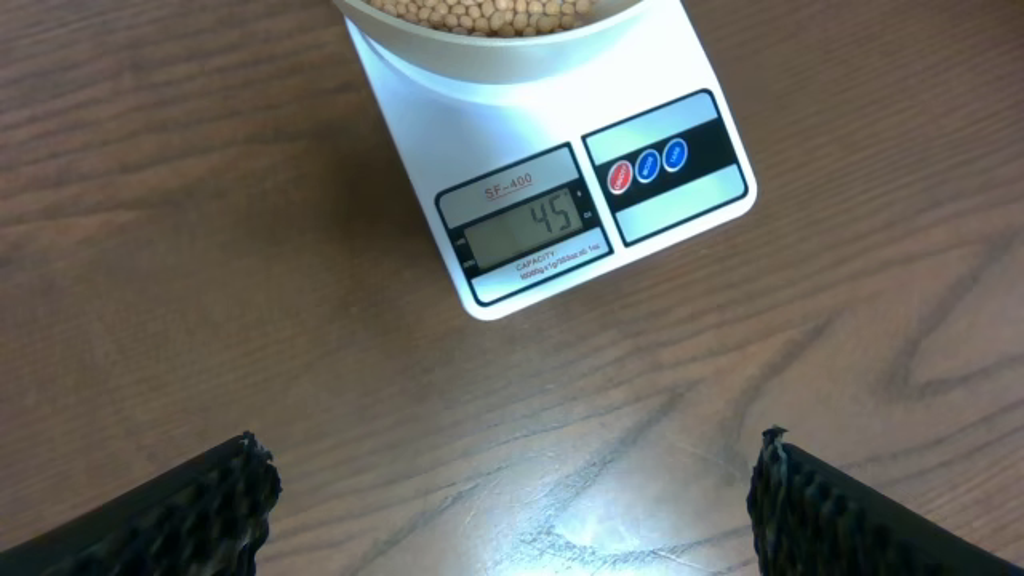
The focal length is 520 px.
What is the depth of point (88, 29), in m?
0.251
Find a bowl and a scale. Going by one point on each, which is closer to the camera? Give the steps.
Bowl: at (471, 58), depth: about 16.6 cm
Scale: at (578, 167), depth: about 23.7 cm
Depths: 16.6 < 23.7
Answer: bowl
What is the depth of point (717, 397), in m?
0.250
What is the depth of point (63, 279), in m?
0.239
